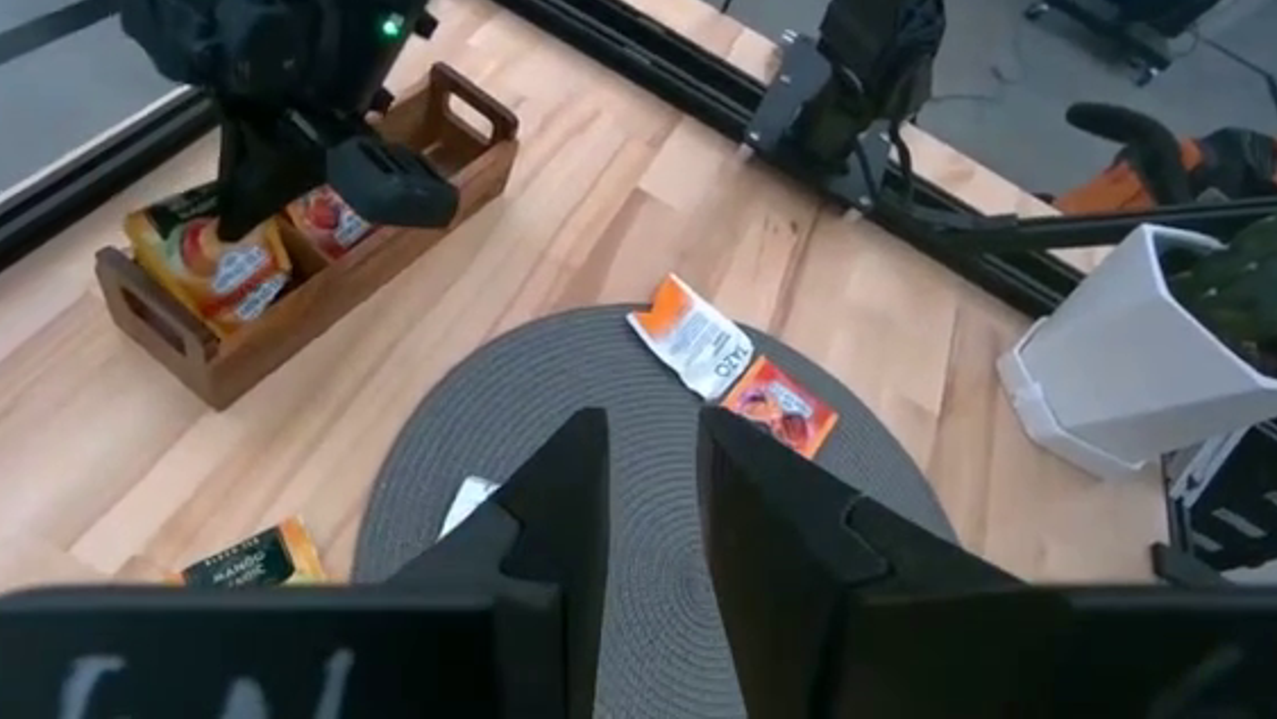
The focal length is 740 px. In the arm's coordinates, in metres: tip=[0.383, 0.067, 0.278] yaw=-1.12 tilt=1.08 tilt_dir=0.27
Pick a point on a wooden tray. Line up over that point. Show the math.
Wooden tray: at (223, 366)
Where the gripper would land: below the image
Error right in the image ≈ -0.118 m
Error up in the image ≈ 0.151 m
Image right, in the arm's axes = (cos(yaw), sin(yaw)) = (cos(-1.12), sin(-1.12)) = (0.436, -0.900)
Image up, in the arm's axes = (-sin(yaw), cos(yaw)) = (0.900, 0.436)
Move = error right × image right + error up × image up = -0.118 × (0.436, -0.900) + 0.151 × (0.900, 0.436) = (0.084, 0.172) m
Goal = tip + move = (0.383, 0.067) + (0.084, 0.172) = (0.467, 0.239) m
Distance to move = √(0.084² + 0.172²) = 0.191 m
Lined up before the move (within 0.02 m)? 0.191 ≥ 0.02, so no
